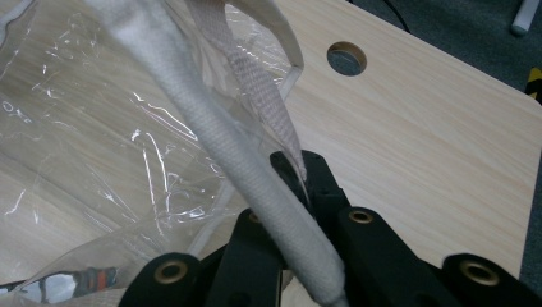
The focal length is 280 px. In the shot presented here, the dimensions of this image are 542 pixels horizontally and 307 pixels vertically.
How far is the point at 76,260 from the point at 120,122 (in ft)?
0.42

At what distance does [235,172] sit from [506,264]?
1.092 ft

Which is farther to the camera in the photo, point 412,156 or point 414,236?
point 412,156

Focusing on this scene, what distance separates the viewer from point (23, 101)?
0.877 feet

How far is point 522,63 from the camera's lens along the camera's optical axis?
1195mm

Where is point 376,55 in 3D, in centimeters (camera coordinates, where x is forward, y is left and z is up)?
(33.7, -12.9, 11.9)

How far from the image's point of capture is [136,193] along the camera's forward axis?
0.25 m

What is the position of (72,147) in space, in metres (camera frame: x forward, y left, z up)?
(0.259, 0.186, 0.005)

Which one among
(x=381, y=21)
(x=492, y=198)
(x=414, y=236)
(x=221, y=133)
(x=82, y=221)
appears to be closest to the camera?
(x=221, y=133)

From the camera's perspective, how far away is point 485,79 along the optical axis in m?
0.34

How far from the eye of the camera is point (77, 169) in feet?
0.83

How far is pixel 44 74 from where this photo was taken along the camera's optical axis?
0.914 ft

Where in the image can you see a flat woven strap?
(258,83)

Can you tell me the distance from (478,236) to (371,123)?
155 mm

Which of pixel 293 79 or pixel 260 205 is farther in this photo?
pixel 293 79

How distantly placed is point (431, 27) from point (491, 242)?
1.23 metres

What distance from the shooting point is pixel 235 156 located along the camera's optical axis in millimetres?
65

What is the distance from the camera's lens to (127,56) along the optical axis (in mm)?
296
